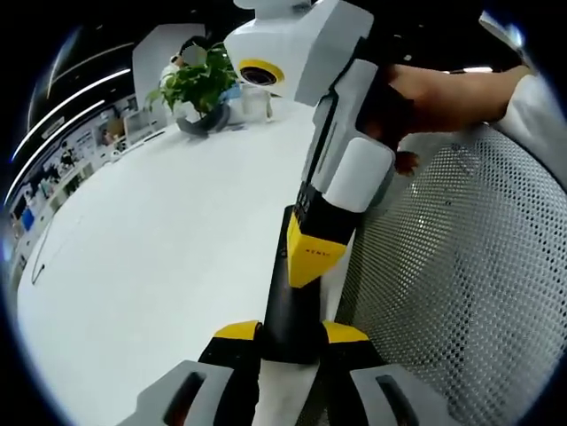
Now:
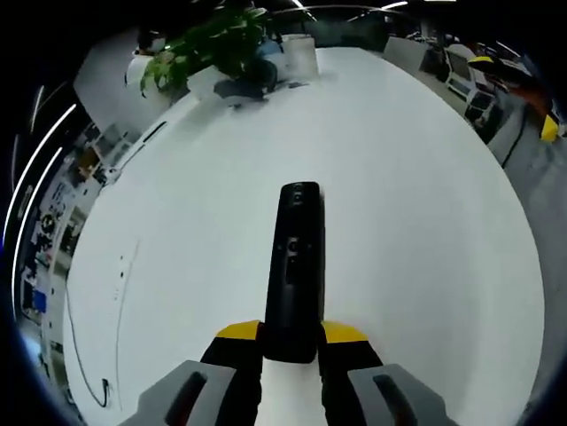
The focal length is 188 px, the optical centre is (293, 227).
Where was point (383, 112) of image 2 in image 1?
[256, 154]
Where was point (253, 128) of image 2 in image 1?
[175, 157]
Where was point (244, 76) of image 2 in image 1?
[207, 115]
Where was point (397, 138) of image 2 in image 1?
[230, 175]
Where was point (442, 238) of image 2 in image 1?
[167, 247]
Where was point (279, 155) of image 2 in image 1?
[161, 178]
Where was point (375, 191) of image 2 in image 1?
[167, 207]
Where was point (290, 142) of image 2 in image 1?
[173, 171]
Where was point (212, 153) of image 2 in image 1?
[148, 167]
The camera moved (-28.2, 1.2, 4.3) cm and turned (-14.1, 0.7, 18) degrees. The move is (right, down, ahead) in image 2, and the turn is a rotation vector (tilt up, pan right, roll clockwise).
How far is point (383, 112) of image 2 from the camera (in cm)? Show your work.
In image 1: (256, 154)
Lens distortion: too large to triangulate
Estimated depth ≈ 25.3 cm
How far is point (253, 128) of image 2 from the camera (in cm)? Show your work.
In image 1: (175, 157)
Lens distortion: too large to triangulate
Estimated depth ≈ 28.8 cm
